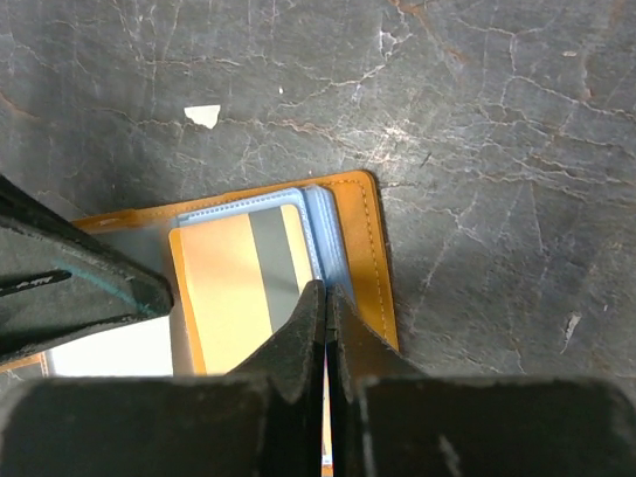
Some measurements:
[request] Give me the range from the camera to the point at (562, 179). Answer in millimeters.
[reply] Around 121mm.
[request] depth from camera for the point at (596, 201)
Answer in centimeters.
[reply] 12cm from the camera.
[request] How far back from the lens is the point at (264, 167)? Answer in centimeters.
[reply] About 16cm from the camera.
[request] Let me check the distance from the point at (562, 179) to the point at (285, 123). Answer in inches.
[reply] I get 3in.
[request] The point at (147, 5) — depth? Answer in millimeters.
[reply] Approximately 174mm.
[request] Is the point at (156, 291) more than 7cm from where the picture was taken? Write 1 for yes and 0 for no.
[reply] 1
